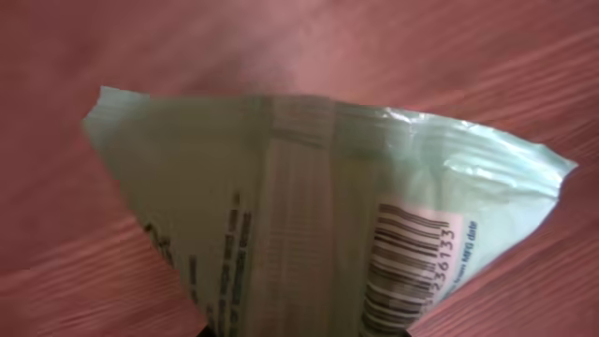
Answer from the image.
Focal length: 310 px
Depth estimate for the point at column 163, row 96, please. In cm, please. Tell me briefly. Roughly 22.9 centimeters.
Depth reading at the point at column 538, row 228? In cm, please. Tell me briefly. It's 28.0 centimeters away.
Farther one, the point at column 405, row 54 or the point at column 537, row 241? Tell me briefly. It's the point at column 537, row 241.
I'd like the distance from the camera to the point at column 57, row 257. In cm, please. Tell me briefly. 24.1 centimeters or so.
